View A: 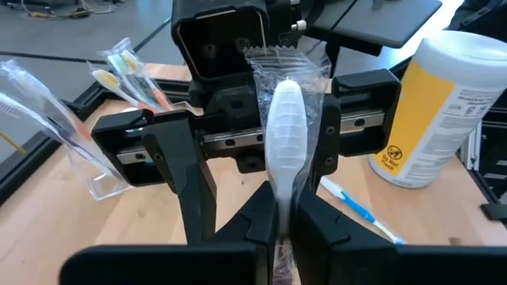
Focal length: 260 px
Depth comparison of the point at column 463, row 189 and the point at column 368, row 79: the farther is the point at column 463, row 189.
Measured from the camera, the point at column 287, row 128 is 0.09 m away.
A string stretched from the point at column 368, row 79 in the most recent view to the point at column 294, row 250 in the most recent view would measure 0.10 m.
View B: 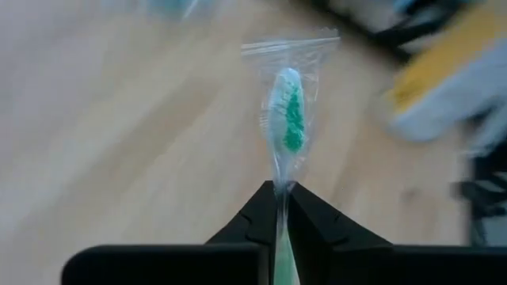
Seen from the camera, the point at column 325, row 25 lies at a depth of 0.45 m.
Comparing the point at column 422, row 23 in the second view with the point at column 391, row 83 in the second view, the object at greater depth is the point at column 422, row 23 in the second view.
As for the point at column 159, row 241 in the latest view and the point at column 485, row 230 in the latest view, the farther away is the point at column 485, row 230 in the latest view.
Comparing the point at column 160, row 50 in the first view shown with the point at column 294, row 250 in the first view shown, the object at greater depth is the point at column 160, row 50 in the first view shown.
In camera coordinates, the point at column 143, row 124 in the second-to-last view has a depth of 0.15 m.
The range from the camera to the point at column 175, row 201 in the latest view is 0.24 m.
